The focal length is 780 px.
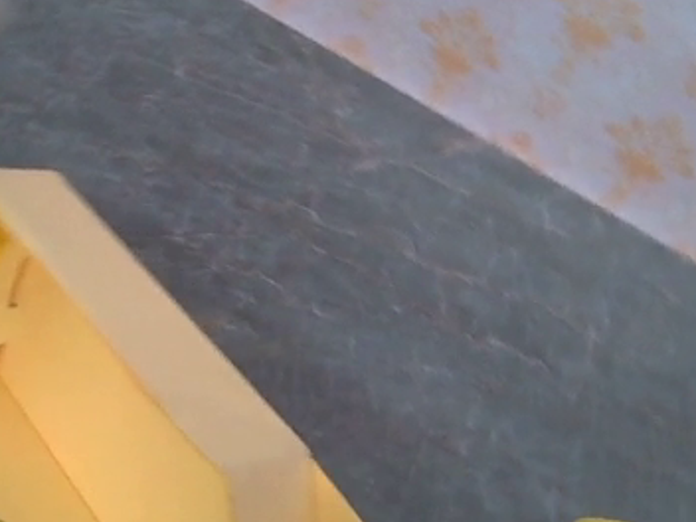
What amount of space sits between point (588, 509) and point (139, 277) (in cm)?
24.3

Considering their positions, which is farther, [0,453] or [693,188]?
[693,188]

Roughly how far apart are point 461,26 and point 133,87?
220 millimetres

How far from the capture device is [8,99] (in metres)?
0.443

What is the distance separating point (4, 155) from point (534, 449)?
12.60 inches

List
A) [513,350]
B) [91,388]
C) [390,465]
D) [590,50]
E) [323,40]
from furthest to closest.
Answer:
[323,40] → [590,50] → [513,350] → [390,465] → [91,388]

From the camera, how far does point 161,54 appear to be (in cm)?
50.7

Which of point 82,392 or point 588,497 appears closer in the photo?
point 82,392

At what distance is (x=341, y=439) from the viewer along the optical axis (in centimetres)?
35.8

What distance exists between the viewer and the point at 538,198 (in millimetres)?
507

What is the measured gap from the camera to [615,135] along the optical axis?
511mm

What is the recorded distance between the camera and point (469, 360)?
407 millimetres

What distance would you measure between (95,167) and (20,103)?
6.7 centimetres

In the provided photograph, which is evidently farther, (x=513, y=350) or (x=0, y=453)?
(x=513, y=350)

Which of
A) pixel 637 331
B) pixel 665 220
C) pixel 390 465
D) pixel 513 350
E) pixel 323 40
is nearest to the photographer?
pixel 390 465

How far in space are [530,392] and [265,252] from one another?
0.514ft

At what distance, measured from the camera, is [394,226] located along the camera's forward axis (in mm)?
457

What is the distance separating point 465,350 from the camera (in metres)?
0.410

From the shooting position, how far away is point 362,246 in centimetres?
44.0

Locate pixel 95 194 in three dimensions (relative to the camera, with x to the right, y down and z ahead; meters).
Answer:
(-0.139, -0.036, 0.414)

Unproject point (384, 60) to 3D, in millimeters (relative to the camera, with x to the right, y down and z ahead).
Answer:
(25, -145, 561)

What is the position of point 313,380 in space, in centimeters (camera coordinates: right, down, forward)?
(-1.7, 5.8, 37.4)

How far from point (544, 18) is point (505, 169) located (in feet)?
0.316
